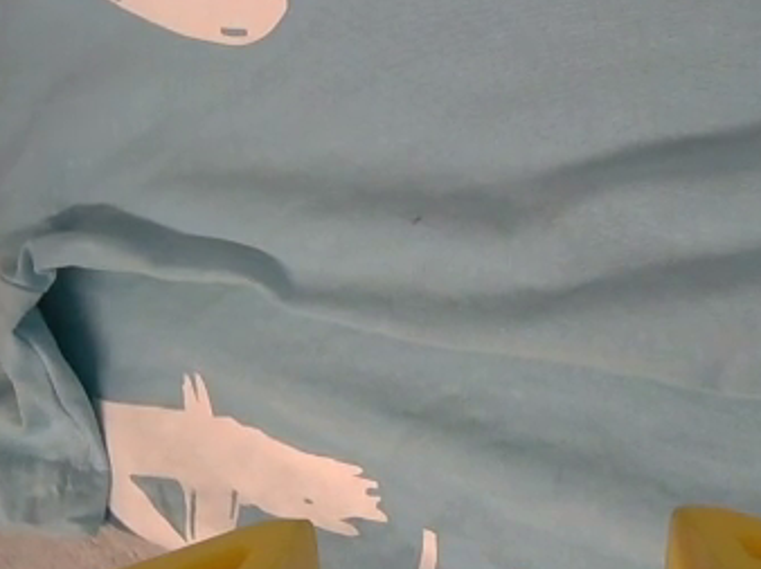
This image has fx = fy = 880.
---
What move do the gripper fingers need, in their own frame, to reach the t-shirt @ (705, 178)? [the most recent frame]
4.4 centimeters to the right / 0.5 centimeters up / 9.3 centimeters forward
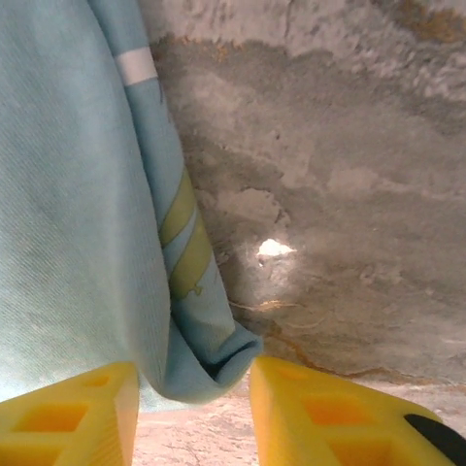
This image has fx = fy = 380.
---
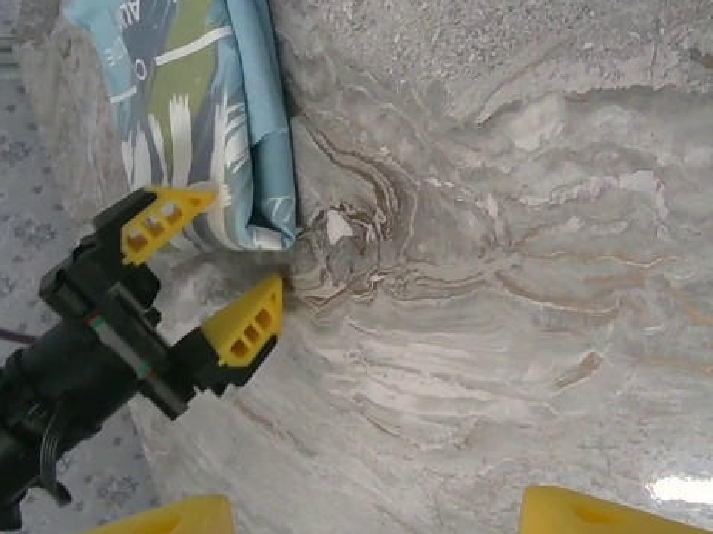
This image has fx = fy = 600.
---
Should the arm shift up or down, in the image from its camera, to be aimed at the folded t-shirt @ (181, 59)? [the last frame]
up
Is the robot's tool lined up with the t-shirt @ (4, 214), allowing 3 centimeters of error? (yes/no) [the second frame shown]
no
